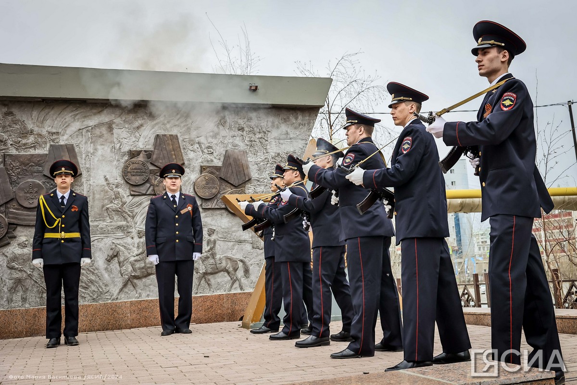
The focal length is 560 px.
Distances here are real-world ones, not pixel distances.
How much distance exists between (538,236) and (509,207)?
7.73m

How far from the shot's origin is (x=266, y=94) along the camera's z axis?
9.48 metres

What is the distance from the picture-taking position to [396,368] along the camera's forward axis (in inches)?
137

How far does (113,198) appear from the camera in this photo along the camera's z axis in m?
8.64

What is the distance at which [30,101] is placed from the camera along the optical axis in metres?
8.49

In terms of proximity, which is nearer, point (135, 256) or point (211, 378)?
point (211, 378)

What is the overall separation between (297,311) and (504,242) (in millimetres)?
3212

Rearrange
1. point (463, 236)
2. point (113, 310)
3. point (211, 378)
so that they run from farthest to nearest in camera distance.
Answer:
1. point (463, 236)
2. point (113, 310)
3. point (211, 378)

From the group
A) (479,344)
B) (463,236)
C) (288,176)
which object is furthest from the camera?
(463,236)

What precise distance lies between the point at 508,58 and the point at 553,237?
6043mm

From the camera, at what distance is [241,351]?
527 centimetres

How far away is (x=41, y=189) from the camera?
8.26m

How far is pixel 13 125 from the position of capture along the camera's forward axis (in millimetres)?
8406

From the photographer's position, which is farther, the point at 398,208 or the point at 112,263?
the point at 112,263

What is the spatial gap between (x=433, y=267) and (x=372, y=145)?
1426mm

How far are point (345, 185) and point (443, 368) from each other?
2097mm

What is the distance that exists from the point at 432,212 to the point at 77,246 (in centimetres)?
463

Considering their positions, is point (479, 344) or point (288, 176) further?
point (288, 176)

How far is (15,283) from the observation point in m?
8.09

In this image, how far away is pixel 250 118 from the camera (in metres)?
9.52

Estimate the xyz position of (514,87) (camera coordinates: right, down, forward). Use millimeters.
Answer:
(1340, -620, 3314)

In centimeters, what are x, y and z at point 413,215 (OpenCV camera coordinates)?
(84, 15, 374)

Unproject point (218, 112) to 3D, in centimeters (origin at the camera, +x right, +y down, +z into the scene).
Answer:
(-117, -134, 939)
